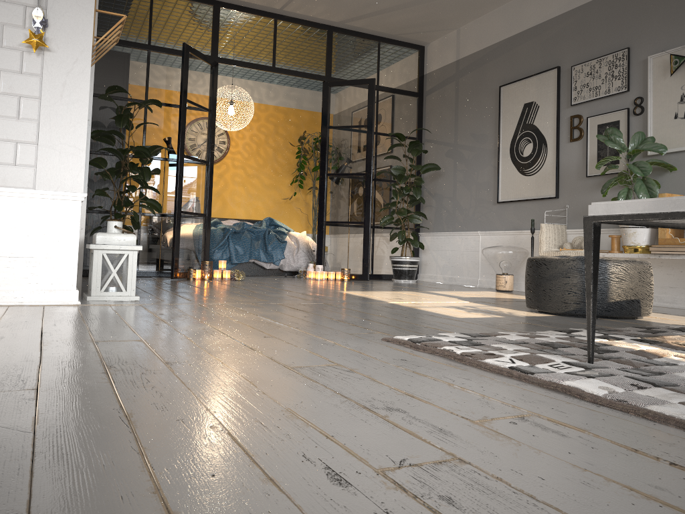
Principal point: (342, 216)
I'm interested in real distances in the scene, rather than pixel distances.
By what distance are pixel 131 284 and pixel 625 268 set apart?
2.84 metres

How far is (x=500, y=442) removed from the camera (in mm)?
1067

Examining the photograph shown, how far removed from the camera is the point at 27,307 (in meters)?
2.95

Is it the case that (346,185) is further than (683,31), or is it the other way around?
(346,185)

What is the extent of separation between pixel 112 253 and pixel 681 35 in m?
4.33

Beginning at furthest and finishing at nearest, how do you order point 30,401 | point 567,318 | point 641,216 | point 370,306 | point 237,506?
point 370,306 → point 567,318 → point 641,216 → point 30,401 → point 237,506

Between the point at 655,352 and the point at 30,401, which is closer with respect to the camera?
the point at 30,401

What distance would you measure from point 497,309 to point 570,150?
2299mm

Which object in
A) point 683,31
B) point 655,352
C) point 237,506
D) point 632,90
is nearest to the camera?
point 237,506

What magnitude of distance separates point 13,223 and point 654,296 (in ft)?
14.3

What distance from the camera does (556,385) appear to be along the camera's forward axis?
148cm

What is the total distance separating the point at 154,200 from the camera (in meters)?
5.57

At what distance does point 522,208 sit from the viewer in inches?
231

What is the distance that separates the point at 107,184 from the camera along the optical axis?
5.87 meters

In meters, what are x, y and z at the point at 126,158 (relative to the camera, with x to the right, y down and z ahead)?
(-2.07, -0.56, 5.66)

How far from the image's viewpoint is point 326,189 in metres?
6.88

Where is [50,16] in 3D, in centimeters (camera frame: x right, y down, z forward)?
(-155, -106, 314)

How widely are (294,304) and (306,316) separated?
2.10 ft

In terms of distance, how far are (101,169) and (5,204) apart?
2910 millimetres

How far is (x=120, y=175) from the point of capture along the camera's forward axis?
5306 millimetres

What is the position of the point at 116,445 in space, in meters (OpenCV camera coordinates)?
(-0.37, 0.38, 0.98)

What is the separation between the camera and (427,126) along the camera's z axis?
7.44 metres

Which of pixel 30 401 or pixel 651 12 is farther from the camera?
pixel 651 12
